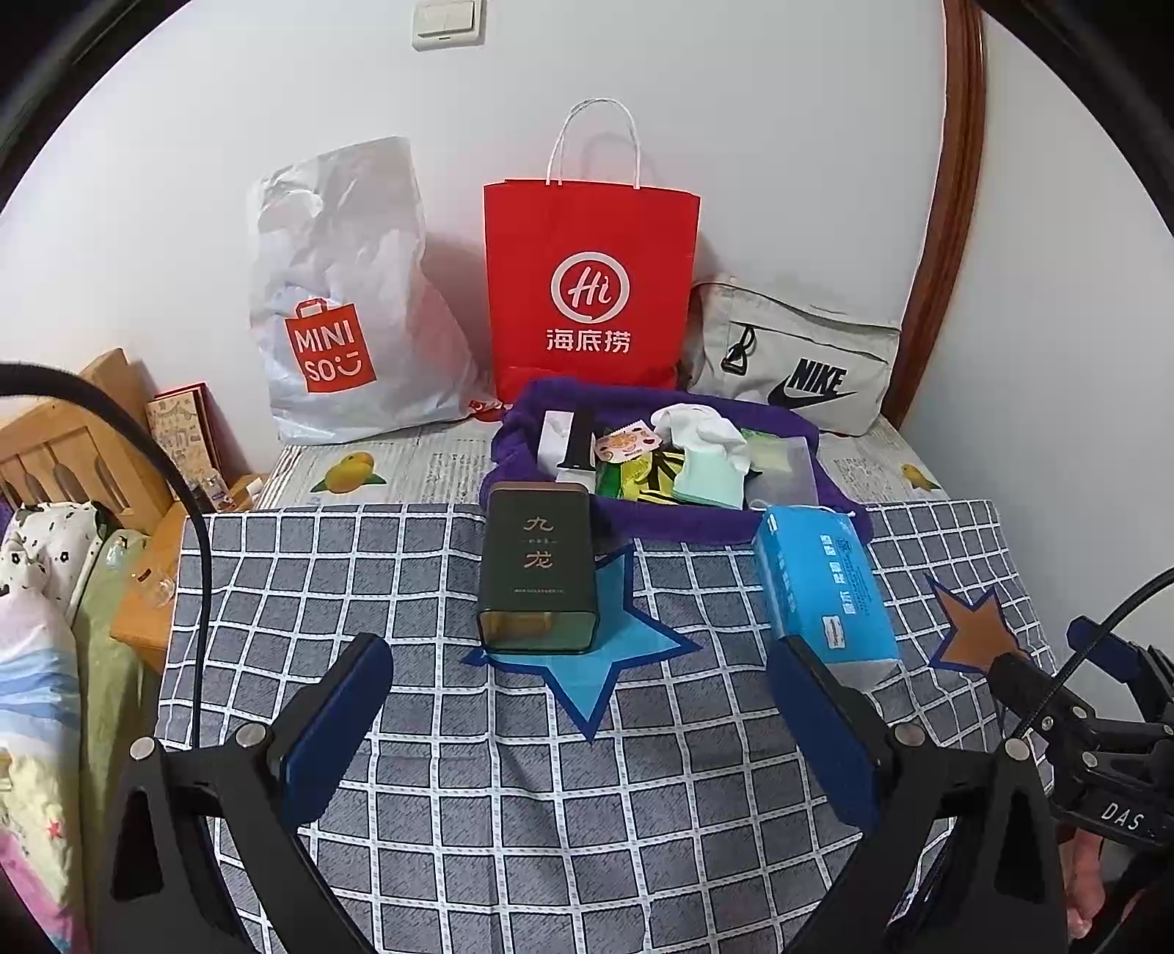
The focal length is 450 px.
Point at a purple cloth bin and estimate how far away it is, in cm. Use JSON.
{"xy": [665, 518], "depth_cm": 38.8}
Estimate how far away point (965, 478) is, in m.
0.573
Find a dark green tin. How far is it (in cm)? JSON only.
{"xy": [536, 573], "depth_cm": 29.7}
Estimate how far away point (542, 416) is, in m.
0.497
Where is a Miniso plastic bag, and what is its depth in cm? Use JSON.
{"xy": [338, 309], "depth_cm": 34.9}
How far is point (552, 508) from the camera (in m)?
0.341
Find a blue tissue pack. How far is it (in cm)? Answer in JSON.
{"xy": [826, 591], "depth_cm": 30.1}
